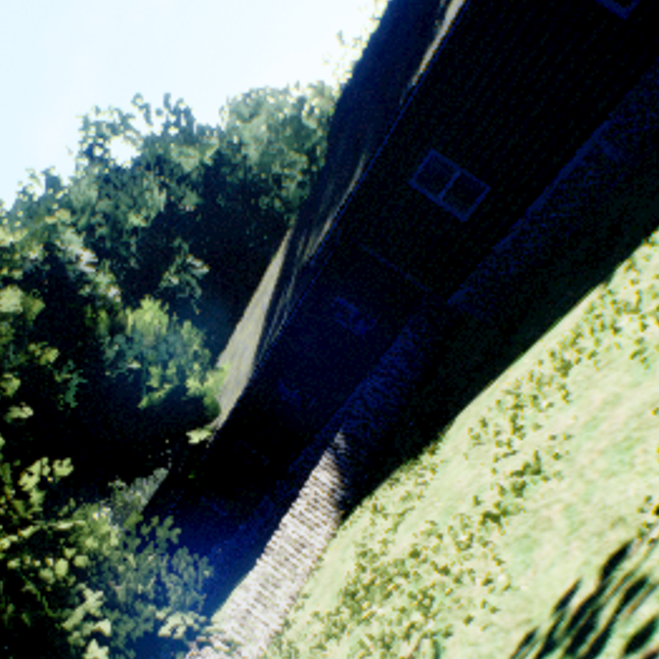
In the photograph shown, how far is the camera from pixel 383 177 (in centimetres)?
2011

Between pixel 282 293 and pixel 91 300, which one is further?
pixel 91 300

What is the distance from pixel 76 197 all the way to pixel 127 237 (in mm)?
3362

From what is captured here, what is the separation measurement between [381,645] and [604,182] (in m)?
11.5

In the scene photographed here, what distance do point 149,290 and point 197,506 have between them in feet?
39.3

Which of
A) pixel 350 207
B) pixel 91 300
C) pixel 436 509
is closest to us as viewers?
pixel 436 509

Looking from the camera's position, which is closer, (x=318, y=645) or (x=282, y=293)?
(x=318, y=645)

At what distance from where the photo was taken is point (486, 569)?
951cm

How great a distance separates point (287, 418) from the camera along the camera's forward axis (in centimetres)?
3277

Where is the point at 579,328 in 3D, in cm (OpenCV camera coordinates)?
(363, 11, 1316)

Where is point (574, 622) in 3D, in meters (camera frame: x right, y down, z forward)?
(2.04, 2.52, 6.98)

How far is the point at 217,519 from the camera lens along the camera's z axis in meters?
39.6

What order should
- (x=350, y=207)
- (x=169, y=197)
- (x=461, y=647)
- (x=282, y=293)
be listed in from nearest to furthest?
1. (x=461, y=647)
2. (x=350, y=207)
3. (x=282, y=293)
4. (x=169, y=197)

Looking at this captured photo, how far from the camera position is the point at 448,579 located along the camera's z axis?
10.2 meters

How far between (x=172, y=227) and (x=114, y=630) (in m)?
36.3

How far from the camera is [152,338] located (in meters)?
36.6

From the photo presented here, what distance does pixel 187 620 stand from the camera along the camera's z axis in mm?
11536

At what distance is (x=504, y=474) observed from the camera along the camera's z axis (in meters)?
11.2

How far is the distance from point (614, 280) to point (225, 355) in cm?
2729

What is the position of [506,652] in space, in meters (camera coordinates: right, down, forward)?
(1.69, 3.16, 7.81)

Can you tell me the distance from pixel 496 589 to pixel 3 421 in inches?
934

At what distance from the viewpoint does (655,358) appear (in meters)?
9.54
